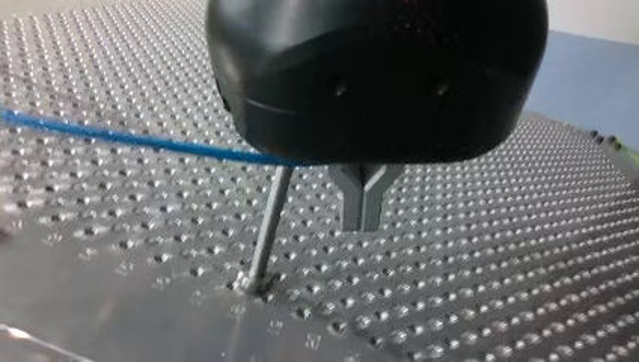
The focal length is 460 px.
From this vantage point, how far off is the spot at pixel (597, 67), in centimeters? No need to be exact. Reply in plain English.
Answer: In this image, the depth of the spot at pixel (597, 67) is roughly 102 centimeters.
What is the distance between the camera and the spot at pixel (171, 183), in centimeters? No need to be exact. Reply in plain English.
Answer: Seen from the camera, the spot at pixel (171, 183) lies at a depth of 30 centimeters.
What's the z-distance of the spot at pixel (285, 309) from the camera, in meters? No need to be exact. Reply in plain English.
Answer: From where the picture was taken, the spot at pixel (285, 309) is about 0.23 meters away.
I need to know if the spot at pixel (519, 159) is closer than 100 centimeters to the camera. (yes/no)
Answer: yes
